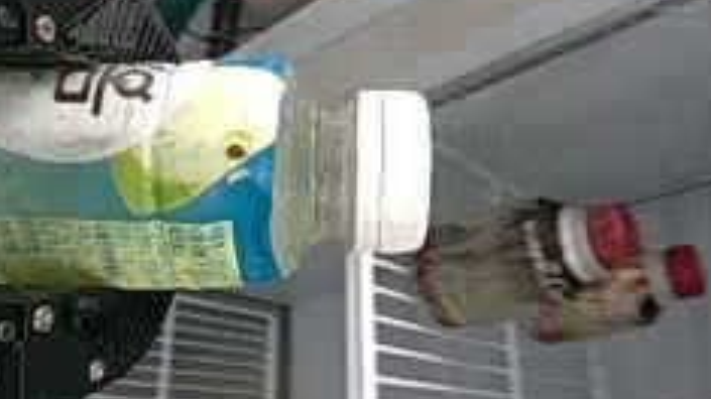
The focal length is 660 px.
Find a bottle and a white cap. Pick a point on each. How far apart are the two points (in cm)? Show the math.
Bottle: at (143, 176), depth ≈ 14.1 cm
White cap: at (391, 134), depth ≈ 15.8 cm
Offset in the image plane ≈ 5.4 cm
Depth offset = 15.8 − 14.1 = 1.7 cm
Distance = √(offset in the image plane² + depth offset²) = √(5.4² + 1.7²) = 5.7 cm
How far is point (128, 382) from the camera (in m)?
0.729
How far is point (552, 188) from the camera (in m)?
0.586
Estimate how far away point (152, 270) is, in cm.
15.0
